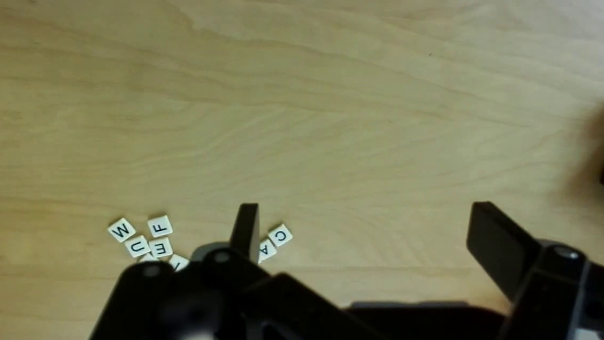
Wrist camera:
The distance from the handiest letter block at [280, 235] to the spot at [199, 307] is 28.3 cm.
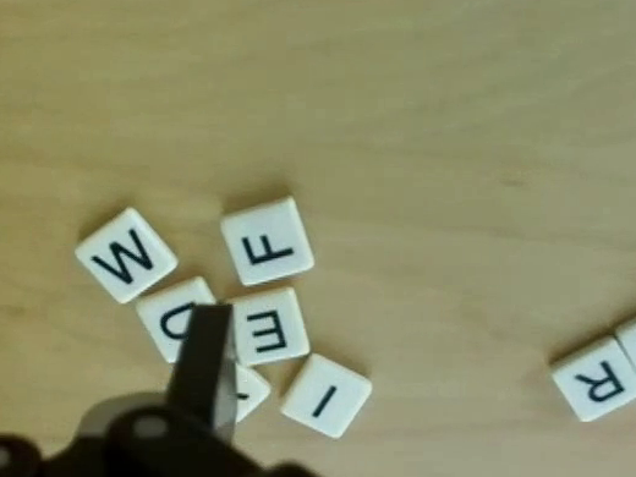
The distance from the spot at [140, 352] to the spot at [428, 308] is 7.6 cm.
